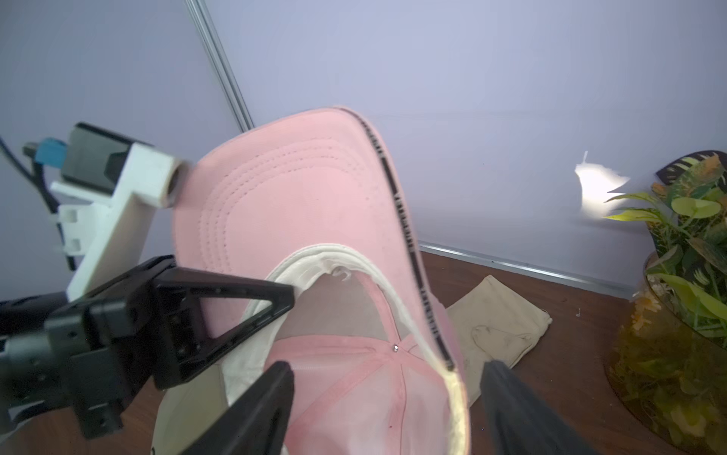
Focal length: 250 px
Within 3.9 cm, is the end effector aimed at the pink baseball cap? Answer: No.
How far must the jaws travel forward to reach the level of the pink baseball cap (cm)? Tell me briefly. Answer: About 9.1 cm.
